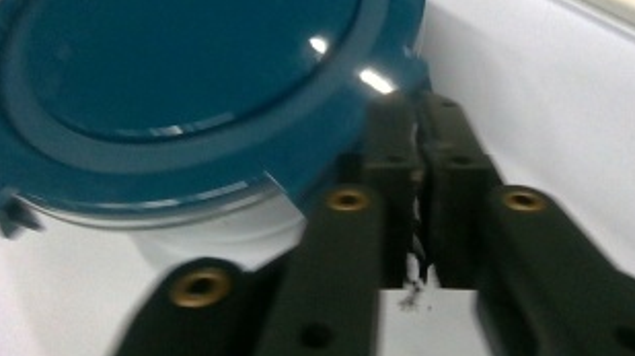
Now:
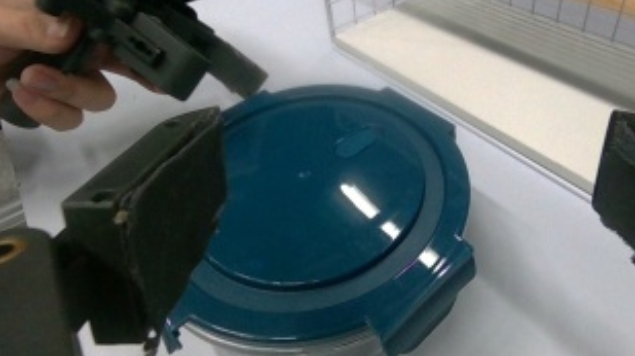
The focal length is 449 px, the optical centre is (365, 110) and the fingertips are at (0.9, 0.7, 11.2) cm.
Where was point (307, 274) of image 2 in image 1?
[187, 118]
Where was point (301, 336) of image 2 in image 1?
[177, 200]
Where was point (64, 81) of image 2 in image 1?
out of view
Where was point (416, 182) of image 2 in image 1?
out of view
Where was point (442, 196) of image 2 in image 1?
out of view
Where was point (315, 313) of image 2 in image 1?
[199, 168]
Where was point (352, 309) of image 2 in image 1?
[252, 159]
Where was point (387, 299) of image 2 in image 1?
[302, 142]
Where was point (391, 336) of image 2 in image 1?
[307, 191]
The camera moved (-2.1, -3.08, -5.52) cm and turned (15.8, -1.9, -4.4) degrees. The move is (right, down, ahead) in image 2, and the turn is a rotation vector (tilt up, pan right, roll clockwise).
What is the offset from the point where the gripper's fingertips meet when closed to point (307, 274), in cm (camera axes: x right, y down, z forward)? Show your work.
Match in image 1: (187, 118)
Lens distortion: small
Without the rotation = (187, 118) rotated by (-15.8, 1.9, 4.4) degrees = (192, 231)
Parallax in x = 192 - 307 = -115 px
Pixels from centre = 192 - 365 = -173 px
Depth = (focal length · move right - pixels from centre · move ahead) / parallax = (449 · (-2.1) - (-173) · (-5.52)) / (-115) = (-942.9 - 954.96) / (-115) = -1897.86 / (-115) = 16.5 cm
Right of the camera = (x - centre x) · depth / focal length = (307 - 365) · 16.5 / 449 = -2.1 cm
Down from the camera = (y - centre y) · depth / focal length = (274 - 110) · 16.5 / 449 = 6.0 cm
Offset = (right, down, depth) - fingertips = (-2.1, 6.0, 16.5) - (0.9, 0.7, 11.2) = (-3.0, 5.3, 5.3) cm
Between the fingers? no
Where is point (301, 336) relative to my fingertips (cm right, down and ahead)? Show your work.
Match in image 1: (177, 200)
Lens distortion: small
Without the rotation = (177, 200) rotated by (-15.8, 1.9, 4.4) degrees = (166, 321)
Parallax in x = 166 - 301 = -135 px
Pixels from centre = 166 - 365 = -199 px
Depth = (focal length · move right - pixels from centre · move ahead) / parallax = (449 · (-2.1) - (-199) · (-5.52)) / (-135) = (-942.9 - 1098.48) / (-135) = -2041.38 / (-135) = 15.1 cm
Right of the camera = (x - centre x) · depth / focal length = (301 - 365) · 15.1 / 449 = -2.2 cm
Down from the camera = (y - centre y) · depth / focal length = (336 - 110) · 15.1 / 449 = 7.6 cm
Offset = (right, down, depth) - fingertips = (-2.2, 7.6, 15.1) - (0.9, 0.7, 11.2) = (-3.1, 6.9, 3.9) cm
Between the fingers? no
